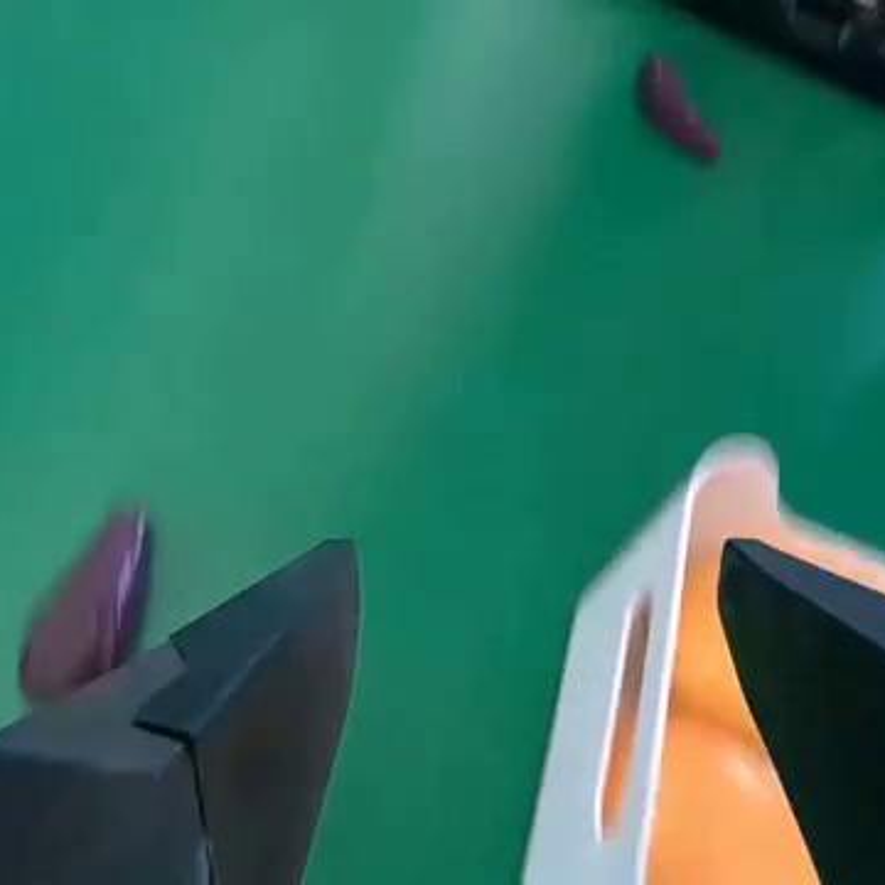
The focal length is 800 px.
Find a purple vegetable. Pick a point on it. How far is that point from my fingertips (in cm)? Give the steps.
Where the fingertips would meet: pixel (545, 589), depth ≈ 11.0 cm
Purple vegetable: pixel (92, 603), depth ≈ 19.8 cm
Ahead = object depth − fingertip depth = 19.8 − 11.0 = 8.8 cm
Right of the fingertips ≈ -10.5 cm
Down from the fingertips ≈ 1.9 cm
Distance = √(ahead² + right² + down²) = √(8.8² + (-10.5)² + 1.9²) = 13.8 cm
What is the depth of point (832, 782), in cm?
8.1
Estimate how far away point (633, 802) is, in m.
0.164
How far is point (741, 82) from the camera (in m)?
0.427
